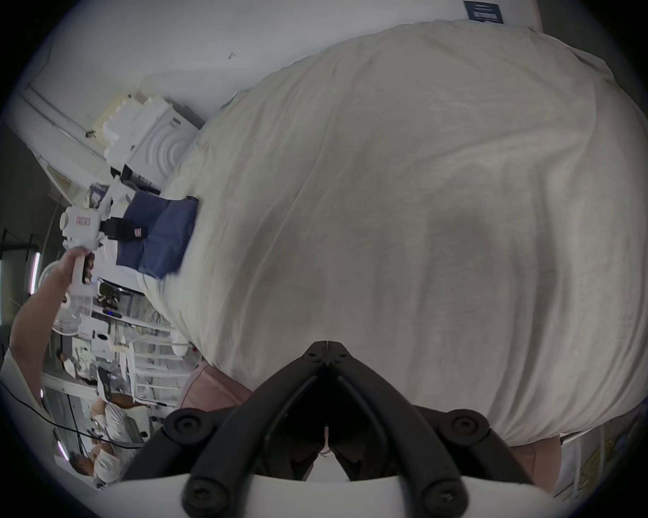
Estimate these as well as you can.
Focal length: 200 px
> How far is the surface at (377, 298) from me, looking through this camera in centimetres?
The z-distance from the camera to the surface at (377, 298) is 15.3cm.
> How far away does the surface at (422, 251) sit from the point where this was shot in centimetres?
The camera sees the surface at (422, 251) at a depth of 14.6cm.
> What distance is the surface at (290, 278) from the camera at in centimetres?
From where the picture was taken, the surface at (290, 278) is about 19.9cm away.
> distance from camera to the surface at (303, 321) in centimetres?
The camera is separated from the surface at (303, 321) by 17.7cm.
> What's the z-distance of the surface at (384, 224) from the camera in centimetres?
Along the camera's viewing axis, the surface at (384, 224) is 16.8cm out.
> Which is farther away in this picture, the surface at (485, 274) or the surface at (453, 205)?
Comparing the surface at (485, 274) with the surface at (453, 205), the object at greater depth is the surface at (453, 205).
